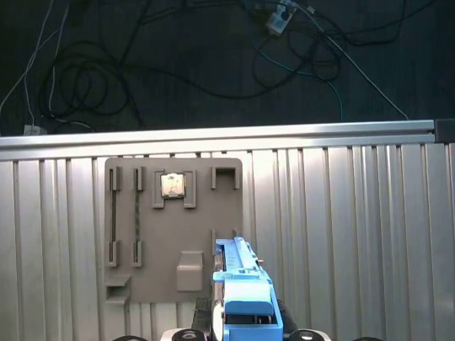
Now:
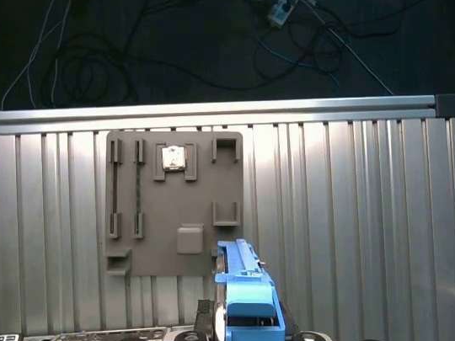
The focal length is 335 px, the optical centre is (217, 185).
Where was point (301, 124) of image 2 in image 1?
[300, 149]
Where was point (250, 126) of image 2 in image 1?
[249, 152]
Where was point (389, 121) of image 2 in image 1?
[389, 146]
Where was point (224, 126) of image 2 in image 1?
[223, 152]
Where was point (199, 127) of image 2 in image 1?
[198, 153]
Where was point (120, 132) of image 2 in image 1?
[119, 159]
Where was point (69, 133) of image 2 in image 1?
[67, 159]
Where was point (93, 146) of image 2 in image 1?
[92, 172]
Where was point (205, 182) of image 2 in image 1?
[204, 209]
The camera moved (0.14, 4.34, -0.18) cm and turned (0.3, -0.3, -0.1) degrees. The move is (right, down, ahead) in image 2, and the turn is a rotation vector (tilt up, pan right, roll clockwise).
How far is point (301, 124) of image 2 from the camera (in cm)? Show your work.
Match in image 1: (300, 149)
Lens distortion: small
Corrected for the turn = (300, 149) rotated by (-0.3, 0.3, 0.1) degrees = (302, 151)
Parallax in y = 151 - 124 = 27 px
Pixels from centre = 151 - 185 = -34 px
Depth = (focal length × move down - pixels from centre × move ahead) / parallax = (335 × 4.34 - (-34) × (-0.18)) / 27 = (1453.9 - 6.12) / 27 = 1447.78 / 27 = 53.6 cm
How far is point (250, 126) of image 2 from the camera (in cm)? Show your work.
Match in image 1: (249, 152)
Lens distortion: small
Corrected for the turn = (249, 152) rotated by (-0.3, 0.3, 0.1) degrees = (251, 154)
Parallax in y = 154 - 126 = 28 px
Pixels from centre = 154 - 185 = -31 px
Depth = (focal length × move down - pixels from centre × move ahead) / parallax = (335 × 4.34 - (-31) × (-0.18)) / 28 = (1453.9 - 5.58) / 28 = 1448.32 / 28 = 51.7 cm
